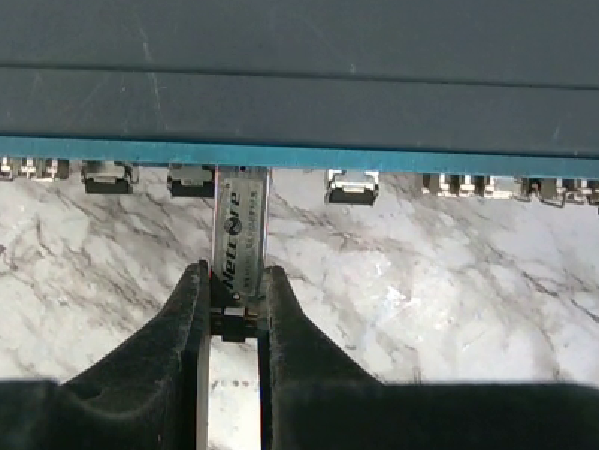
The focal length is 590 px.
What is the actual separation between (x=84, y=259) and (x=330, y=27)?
1.191ft

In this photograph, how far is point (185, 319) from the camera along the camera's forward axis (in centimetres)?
10.5

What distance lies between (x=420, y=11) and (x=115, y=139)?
0.075 meters

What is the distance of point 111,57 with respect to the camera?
0.129 metres

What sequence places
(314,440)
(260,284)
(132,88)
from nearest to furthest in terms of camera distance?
(314,440) < (132,88) < (260,284)

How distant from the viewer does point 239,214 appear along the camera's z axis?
0.495ft

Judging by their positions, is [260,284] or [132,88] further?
[260,284]

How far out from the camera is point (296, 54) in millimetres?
131

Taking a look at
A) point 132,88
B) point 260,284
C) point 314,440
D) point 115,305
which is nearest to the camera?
point 314,440

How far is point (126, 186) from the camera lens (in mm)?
156

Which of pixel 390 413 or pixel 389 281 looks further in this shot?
pixel 389 281

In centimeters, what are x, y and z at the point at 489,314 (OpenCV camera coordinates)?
(14.1, 6.6, 44.7)

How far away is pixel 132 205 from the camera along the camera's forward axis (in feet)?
1.446

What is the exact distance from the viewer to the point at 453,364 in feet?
1.470

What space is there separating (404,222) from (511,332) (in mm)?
115

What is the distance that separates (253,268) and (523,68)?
0.080 meters

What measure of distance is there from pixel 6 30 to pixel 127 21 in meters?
0.028

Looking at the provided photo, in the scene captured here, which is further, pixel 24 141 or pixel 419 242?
pixel 419 242

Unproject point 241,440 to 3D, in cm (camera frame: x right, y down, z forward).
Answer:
(-4.5, 16.3, 44.8)

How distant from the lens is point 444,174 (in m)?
0.143

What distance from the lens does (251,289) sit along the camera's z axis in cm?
15.1

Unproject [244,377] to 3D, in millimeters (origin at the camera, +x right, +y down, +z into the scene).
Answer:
(-42, 115, 447)

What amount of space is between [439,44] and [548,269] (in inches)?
14.09
